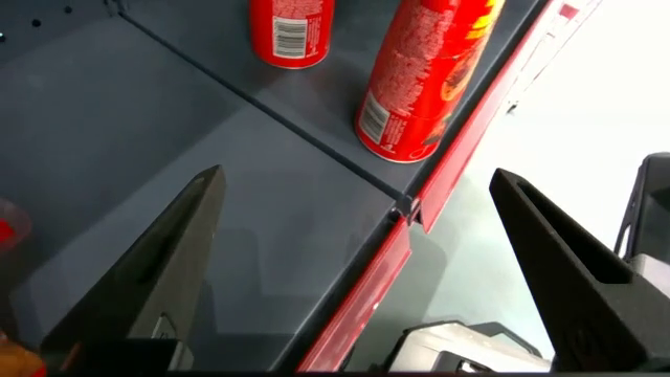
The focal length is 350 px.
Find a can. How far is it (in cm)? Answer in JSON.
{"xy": [289, 22], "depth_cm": 25.4}
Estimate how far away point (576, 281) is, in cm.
8.3
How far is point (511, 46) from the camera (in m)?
0.344
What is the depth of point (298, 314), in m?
0.192
